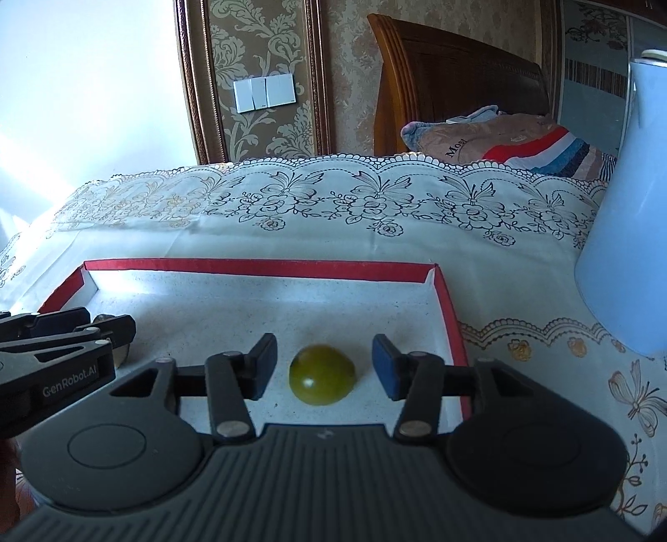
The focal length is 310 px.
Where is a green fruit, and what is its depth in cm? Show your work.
Position in the image: (322, 375)
Opposite edges: (297, 352), (343, 398)
Apparent size = sqrt((343 - 297)^2 + (398 - 352)^2) = 65 px
Physical size ≈ 3.3 cm
Distance = focal length * physical size / apparent size = 310 * 3.3 / 65 = 15.7 cm
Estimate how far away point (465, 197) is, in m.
0.362
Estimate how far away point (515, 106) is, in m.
1.350
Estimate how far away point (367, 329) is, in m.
0.201
